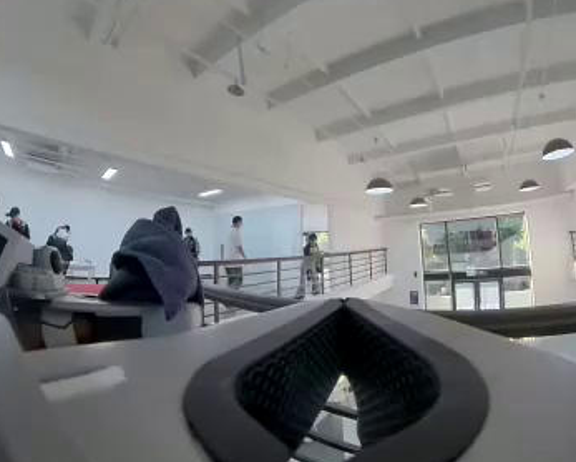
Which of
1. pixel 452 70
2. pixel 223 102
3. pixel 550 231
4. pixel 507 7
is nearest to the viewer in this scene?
pixel 507 7

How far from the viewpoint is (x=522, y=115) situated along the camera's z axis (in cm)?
245.7

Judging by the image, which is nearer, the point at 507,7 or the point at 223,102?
the point at 507,7

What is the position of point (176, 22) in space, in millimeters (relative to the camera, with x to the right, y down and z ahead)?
(-1108, -1778, 1803)

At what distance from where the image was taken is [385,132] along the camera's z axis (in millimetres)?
3623

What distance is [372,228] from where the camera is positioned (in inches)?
228.37

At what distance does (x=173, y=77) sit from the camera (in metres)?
2.353

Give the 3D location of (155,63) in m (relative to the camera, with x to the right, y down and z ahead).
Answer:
(-1.439, -1.602, 2.192)

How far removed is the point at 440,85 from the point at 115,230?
6.302 meters

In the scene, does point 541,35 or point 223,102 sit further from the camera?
point 223,102

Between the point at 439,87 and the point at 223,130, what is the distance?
2.692 meters

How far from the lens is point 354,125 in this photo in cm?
349.0

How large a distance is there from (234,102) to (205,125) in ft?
1.808

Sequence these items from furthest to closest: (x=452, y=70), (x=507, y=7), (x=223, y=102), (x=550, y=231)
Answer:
(x=550, y=231), (x=223, y=102), (x=452, y=70), (x=507, y=7)

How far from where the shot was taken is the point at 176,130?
2467mm

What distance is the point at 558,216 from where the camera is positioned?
11.067 ft

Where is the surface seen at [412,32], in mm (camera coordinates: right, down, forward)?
(1098, -1866, 1722)

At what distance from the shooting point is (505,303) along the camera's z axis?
4.315 metres

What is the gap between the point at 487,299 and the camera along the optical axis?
15.078 feet

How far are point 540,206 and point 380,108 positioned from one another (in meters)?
4.210

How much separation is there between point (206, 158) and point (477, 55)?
3.199m

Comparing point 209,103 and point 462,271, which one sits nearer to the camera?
point 209,103

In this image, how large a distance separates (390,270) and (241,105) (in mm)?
4885
